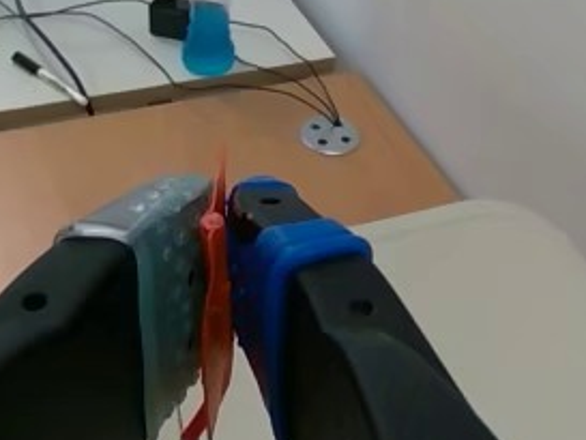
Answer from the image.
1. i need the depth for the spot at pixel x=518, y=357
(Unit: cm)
55.0 centimeters.
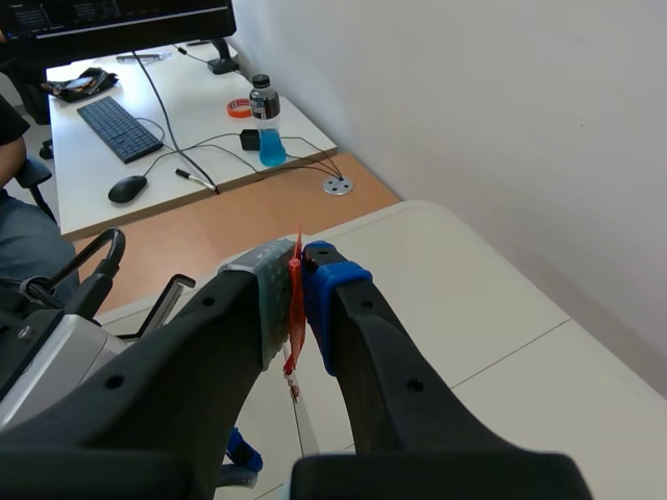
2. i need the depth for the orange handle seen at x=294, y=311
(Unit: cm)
12.4 centimeters.
